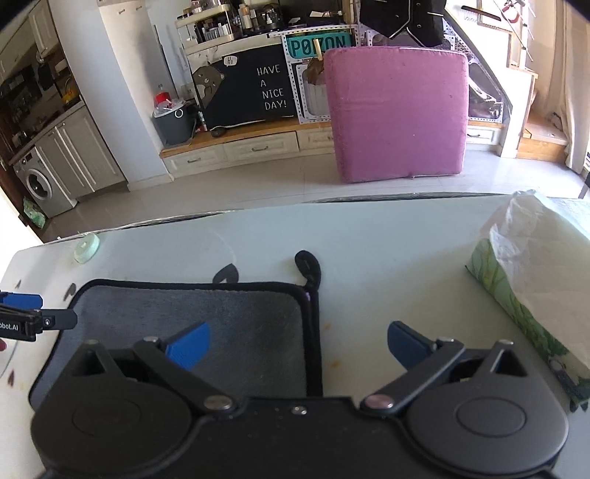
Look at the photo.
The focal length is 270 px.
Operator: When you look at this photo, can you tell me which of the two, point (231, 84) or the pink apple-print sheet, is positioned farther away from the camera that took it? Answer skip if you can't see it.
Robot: skip
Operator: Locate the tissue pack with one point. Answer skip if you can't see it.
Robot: (531, 269)
